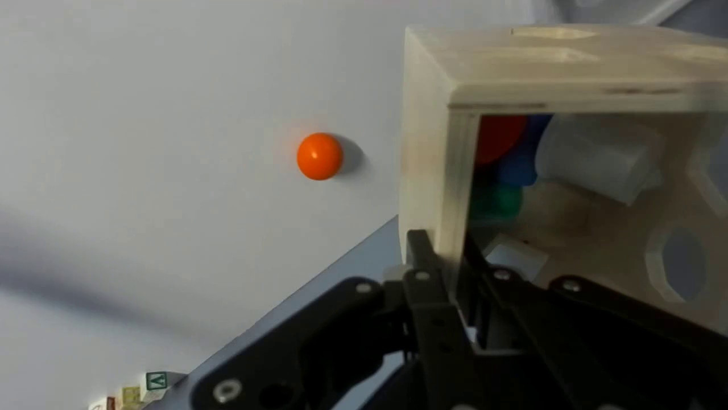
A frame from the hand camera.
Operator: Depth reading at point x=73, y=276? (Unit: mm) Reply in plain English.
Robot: 474 millimetres.
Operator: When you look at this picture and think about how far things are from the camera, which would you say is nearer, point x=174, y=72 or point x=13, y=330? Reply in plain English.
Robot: Point x=174, y=72 is closer.
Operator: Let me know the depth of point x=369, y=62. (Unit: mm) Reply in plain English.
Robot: Roughly 436 millimetres.
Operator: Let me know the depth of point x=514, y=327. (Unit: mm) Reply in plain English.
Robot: Estimated at 102 millimetres.
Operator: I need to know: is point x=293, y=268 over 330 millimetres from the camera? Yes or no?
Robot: yes
